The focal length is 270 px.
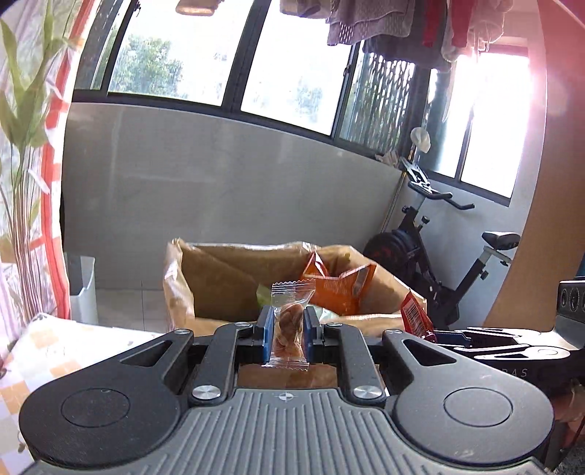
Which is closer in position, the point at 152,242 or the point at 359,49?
the point at 152,242

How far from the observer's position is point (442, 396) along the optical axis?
2.08 inches

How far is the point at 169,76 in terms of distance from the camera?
1.149 meters

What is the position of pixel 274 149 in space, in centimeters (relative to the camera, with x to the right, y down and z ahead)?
(-6.8, -54.3, 145.1)

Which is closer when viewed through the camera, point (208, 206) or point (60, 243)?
point (60, 243)

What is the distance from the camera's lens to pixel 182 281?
248 millimetres

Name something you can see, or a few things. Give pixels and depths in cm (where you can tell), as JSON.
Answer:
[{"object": "brown paper bag", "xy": [219, 278], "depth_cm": 37.9}, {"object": "small clear-wrapped snack", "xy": [289, 325]}]

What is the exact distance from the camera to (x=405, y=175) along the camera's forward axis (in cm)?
191.6

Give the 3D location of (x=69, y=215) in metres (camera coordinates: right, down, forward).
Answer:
(-1.082, -0.159, 1.046)

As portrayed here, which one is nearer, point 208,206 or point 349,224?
point 208,206

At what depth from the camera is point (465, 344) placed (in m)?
0.207

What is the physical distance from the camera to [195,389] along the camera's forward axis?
0.061 m

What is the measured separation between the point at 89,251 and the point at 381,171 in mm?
1948

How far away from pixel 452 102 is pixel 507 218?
1051mm

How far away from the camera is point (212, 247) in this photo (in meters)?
0.372

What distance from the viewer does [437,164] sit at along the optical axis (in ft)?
6.076

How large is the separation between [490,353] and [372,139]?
81.97 inches

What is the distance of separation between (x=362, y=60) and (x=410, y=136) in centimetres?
72.0
